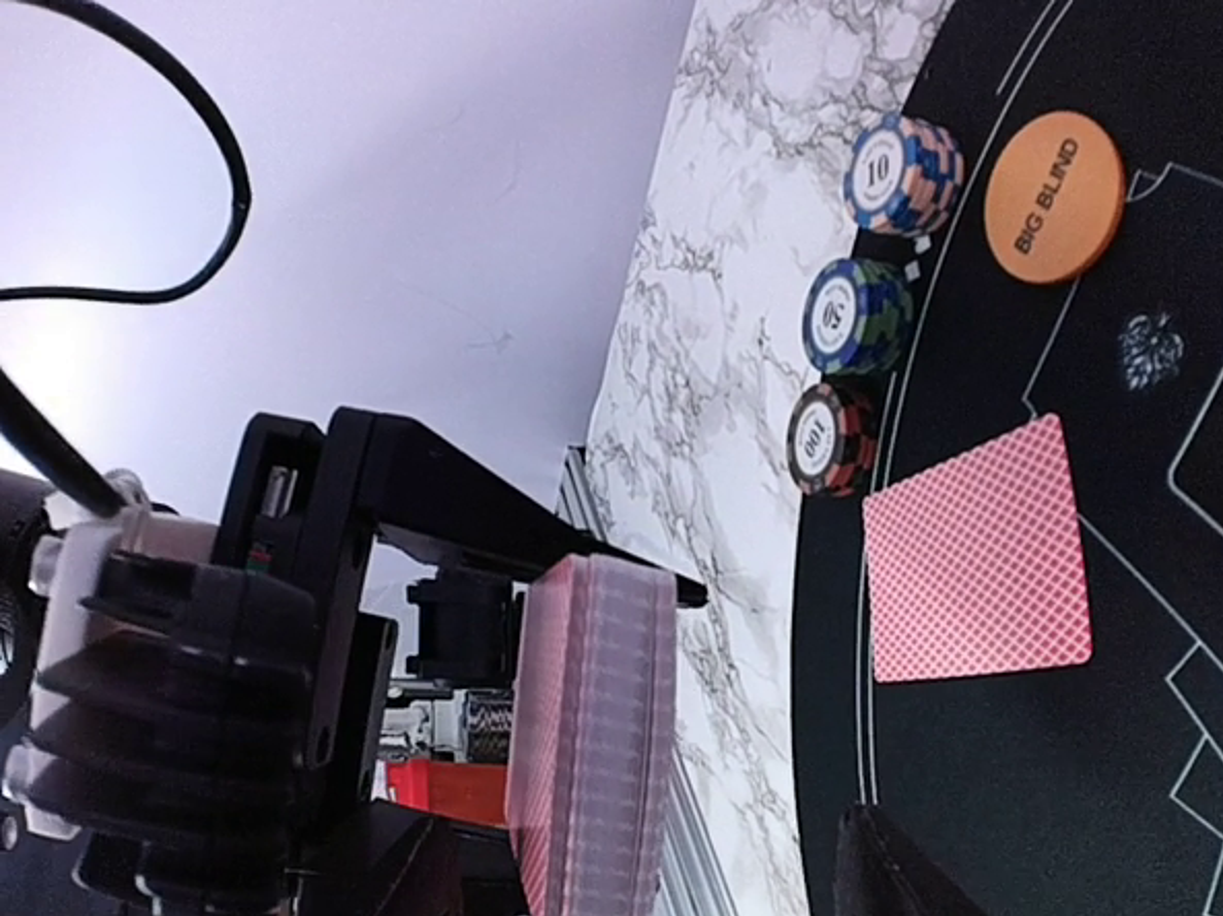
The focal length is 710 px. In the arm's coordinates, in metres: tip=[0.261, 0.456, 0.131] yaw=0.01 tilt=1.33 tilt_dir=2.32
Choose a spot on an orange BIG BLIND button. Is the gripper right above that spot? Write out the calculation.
Orange BIG BLIND button: pixel (1056, 194)
Going straight down, the gripper lands at: (1115, 767)
Offset right in the image ≈ 0.024 m, after correcting for the viewing angle (in raw pixels, the point is left of the landing spot)
Offset up in the image ≈ 0.141 m
Image right, in the arm's axes = (cos(yaw), sin(yaw)) = (cos(0.01), sin(0.01)) = (1.000, 0.010)
Image up, in the arm's axes = (-sin(yaw), cos(yaw)) = (-0.010, 1.000)
Move = offset right · image right + offset up · image up = 0.024 · (1.000, 0.010) + 0.141 · (-0.010, 1.000) = (0.023, 0.141) m
Target = tip + move = (0.261, 0.456) + (0.023, 0.141) = (0.284, 0.597) m
Length of the move = √(0.023² + 0.141²) = 0.143 m
Lined up (within 0.02 m)? 0.143 ≥ 0.02, so no
